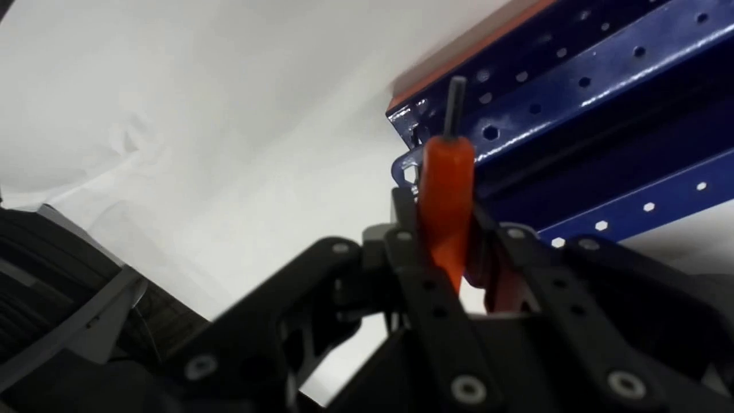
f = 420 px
estimated depth of the point at (135,198):
343 millimeters
the point at (286,178) camera distance:
306 millimeters
the point at (117,39) distance from lens:
285 millimeters
measured depth of the point at (214,100):
288 millimeters
